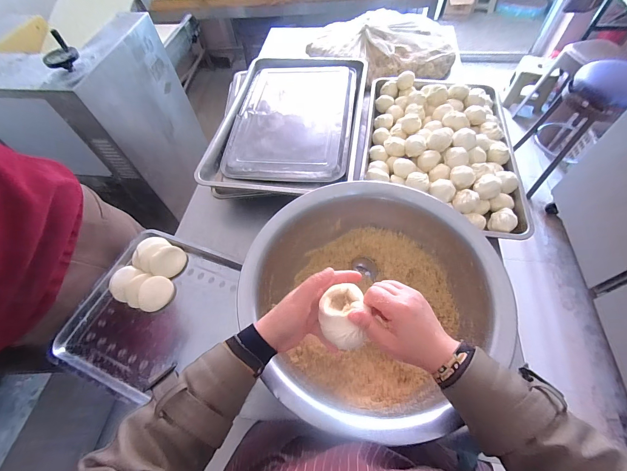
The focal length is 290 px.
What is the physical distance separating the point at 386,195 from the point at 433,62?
2.376 feet

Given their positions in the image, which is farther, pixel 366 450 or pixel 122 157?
pixel 122 157

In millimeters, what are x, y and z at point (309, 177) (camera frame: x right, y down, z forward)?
(-10, -148, 747)

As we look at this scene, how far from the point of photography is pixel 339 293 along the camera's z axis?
0.37m

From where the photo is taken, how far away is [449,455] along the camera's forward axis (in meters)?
0.42

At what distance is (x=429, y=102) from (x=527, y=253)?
1.09 meters

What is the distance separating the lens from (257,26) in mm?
1819

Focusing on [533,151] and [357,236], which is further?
[533,151]

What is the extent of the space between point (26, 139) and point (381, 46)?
1448mm

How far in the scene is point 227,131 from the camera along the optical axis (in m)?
0.85

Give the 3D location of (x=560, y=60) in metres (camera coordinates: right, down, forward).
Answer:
(1.507, -1.066, 1.773)

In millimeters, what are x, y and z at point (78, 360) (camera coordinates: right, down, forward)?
(-482, 257, 598)

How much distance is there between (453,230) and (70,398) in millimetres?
1240

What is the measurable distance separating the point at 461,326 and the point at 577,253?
1.33m

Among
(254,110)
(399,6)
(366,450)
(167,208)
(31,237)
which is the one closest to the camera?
(366,450)

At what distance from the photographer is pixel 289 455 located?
0.37 m

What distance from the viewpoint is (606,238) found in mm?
1247

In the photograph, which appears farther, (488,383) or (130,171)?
(130,171)

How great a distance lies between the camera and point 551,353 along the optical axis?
134.0 cm

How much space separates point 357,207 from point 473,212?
29.1cm

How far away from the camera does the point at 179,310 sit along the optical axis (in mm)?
649

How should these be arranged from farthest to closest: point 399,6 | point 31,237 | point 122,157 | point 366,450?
point 399,6 → point 122,157 → point 31,237 → point 366,450

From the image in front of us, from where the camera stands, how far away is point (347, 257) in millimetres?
641
